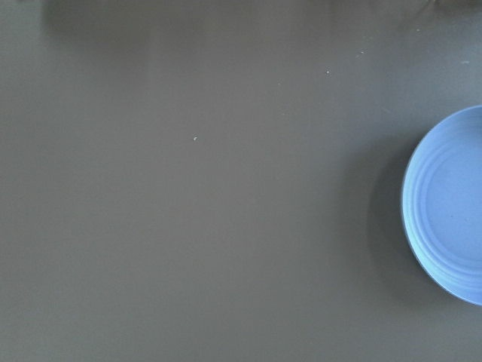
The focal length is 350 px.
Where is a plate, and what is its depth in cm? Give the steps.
Position in the image: (453, 204)
Endpoints: (441, 121), (441, 286)
Apparent size = 286 - 121 = 165 px
Actual size ~ 18.1 cm
Distance from the camera = focal length * actual size / apparent size = 350 * 18.1 / 165 = 38.4 cm
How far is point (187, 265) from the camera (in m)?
0.378
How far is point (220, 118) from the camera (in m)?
0.394
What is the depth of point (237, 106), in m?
0.396
